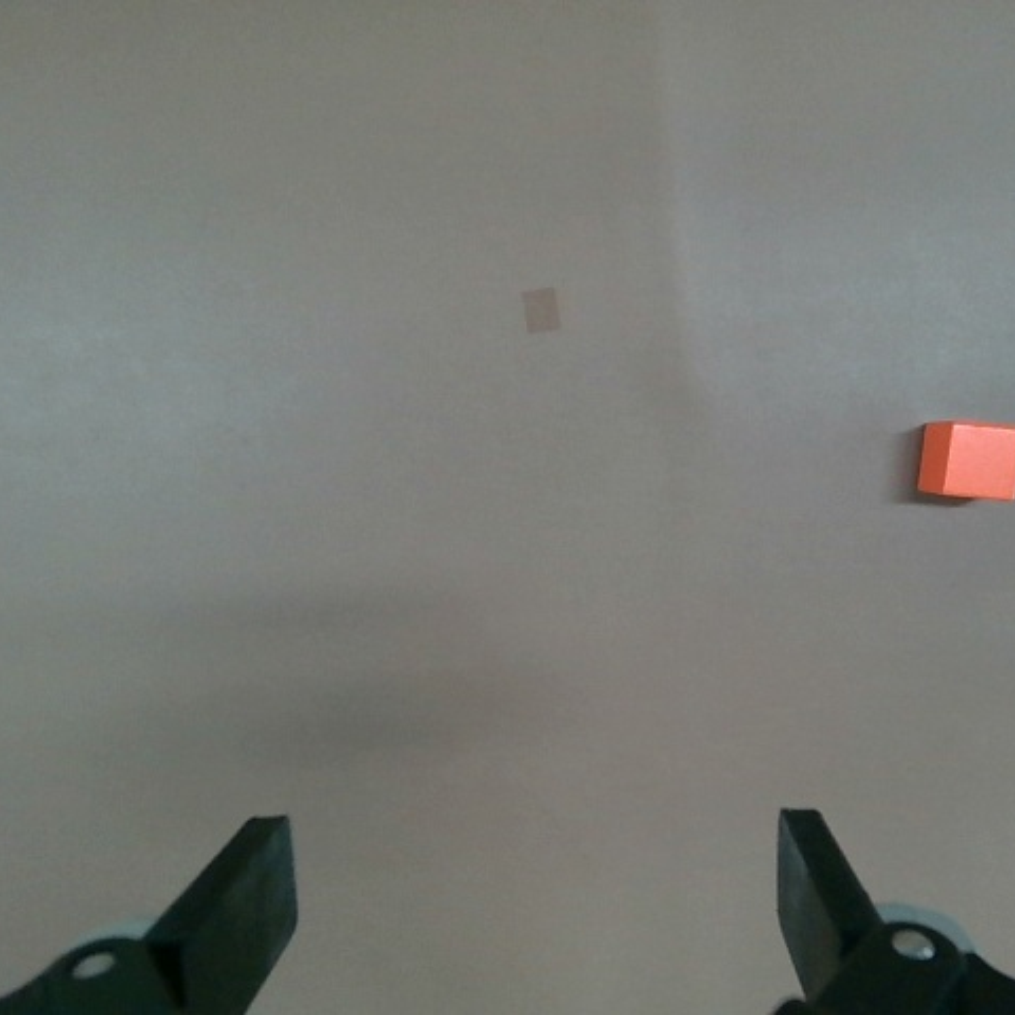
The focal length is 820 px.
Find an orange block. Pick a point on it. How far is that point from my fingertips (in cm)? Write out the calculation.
Where the fingertips would meet: pixel (541, 826), depth ≈ 16.4 cm
Orange block: pixel (973, 459), depth ≈ 54.0 cm
Forward = object depth − fingertip depth = 54.0 − 16.4 = 37.6 cm
Right of the fingertips ≈ 26.3 cm
Down from the fingertips ≈ -10.0 cm
Distance = √(forward² + right² + down²) = √(37.6² + 26.3² + (-10.0)²) = 47.0 cm
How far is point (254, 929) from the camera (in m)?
0.133
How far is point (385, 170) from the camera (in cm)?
57.0
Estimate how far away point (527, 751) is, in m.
0.611
